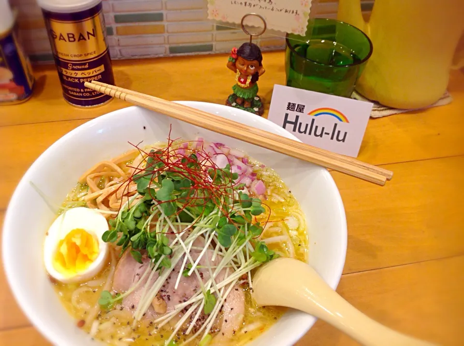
What's your best estimate of how long the wooden chopstick located at column 249, row 134 is? Answer: approx. 23.5 centimeters
Before the grasp: does the soft boiled egg half fit within a 3 centimeters grip aperture? Answer: no
In this picture, how far from the camera is the white shop card? Answer: approx. 46.5 centimeters
What's the depth of the soft boiled egg half in this frame? Answer: approx. 38.7 centimeters
The beige plastic spoon located at column 319, row 302 from the white shop card located at column 321, row 118, distance? Answer: approx. 17.6 centimeters
How long does the white shop card measure from end to end? Answer: approx. 8.1 centimeters
Determine whether the green drinking glass is narrower than 14 centimeters. Answer: yes
Next: the wooden chopstick located at column 249, row 134 or the beige plastic spoon, which is closer to the camera? Answer: the beige plastic spoon
